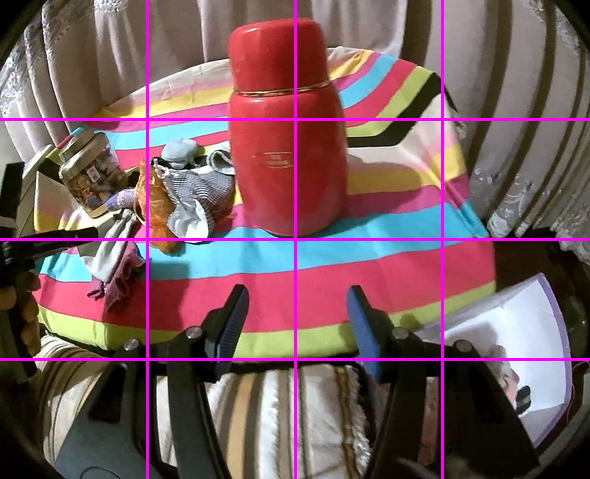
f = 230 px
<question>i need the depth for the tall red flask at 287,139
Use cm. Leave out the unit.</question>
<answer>17.8</answer>
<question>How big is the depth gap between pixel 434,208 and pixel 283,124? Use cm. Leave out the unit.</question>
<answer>11.1</answer>
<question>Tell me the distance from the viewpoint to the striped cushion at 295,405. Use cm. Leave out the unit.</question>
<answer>13.3</answer>
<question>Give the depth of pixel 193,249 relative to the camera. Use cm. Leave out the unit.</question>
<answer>27.3</answer>
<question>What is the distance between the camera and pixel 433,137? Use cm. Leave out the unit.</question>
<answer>29.1</answer>
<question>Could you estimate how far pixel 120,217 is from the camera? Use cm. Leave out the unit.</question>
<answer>28.9</answer>
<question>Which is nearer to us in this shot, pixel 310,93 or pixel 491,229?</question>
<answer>pixel 310,93</answer>
